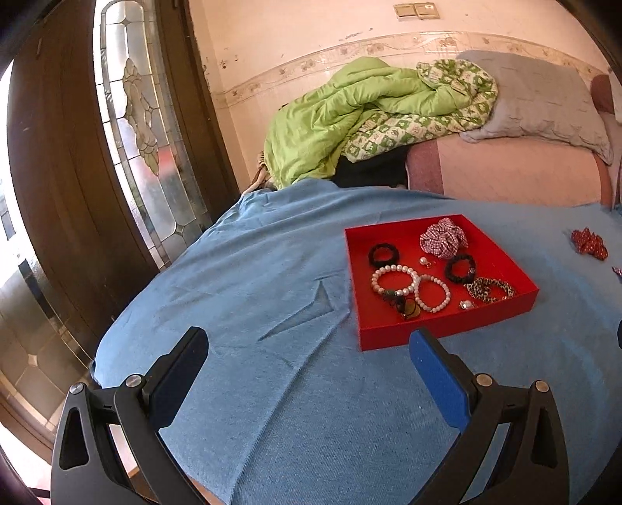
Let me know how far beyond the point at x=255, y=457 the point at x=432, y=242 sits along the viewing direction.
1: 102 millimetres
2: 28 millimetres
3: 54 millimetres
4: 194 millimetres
4: 194 millimetres
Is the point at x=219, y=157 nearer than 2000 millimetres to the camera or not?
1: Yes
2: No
1: Yes
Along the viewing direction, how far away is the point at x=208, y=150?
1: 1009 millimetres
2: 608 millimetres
1: 1009 millimetres
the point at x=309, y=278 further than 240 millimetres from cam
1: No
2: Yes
2: Yes
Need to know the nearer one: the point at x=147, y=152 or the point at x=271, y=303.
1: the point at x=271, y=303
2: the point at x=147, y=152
1: the point at x=271, y=303
